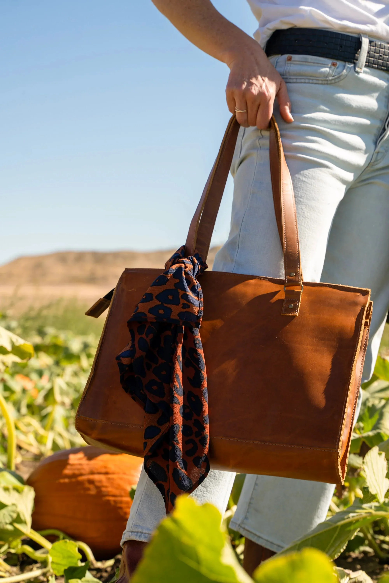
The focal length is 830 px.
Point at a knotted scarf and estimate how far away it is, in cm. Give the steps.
Location: (170, 376)
Edges: (170, 257), (170, 509)
Size in the image = 509 - 257 = 252 px
True size ≈ 35.2 cm
Depth = focal length * true size / size in the image = 830 * 35.2 / 252 = 115.9 cm
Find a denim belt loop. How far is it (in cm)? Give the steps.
Location: (362, 53)
Edges: (358, 72), (365, 34)
Size in the image = sqrt((365 - 358)^2 + (72 - 34)^2) = 39 px
True size ≈ 6.1 cm
Depth = focal length * true size / size in the image = 830 * 6.1 / 39 = 129.8 cm
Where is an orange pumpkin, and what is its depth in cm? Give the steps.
Location: (85, 496)
Edges: (35, 469), (127, 518)
Size in the image = sqrt((127 - 35)^2 + (518 - 469)^2) = 104 px
True size ≈ 22.4 cm
Depth = focal length * true size / size in the image = 830 * 22.4 / 104 = 178.8 cm
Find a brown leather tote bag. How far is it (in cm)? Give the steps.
Location: (251, 353)
Edges: (233, 117), (259, 473)
Size in the image = sqrt((259 - 233)^2 + (473 - 117)^2) = 357 px
True size ≈ 50.9 cm
Depth = focal length * true size / size in the image = 830 * 50.9 / 357 = 118.3 cm
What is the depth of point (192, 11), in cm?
133.3
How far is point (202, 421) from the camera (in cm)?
113.3
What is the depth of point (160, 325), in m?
1.177
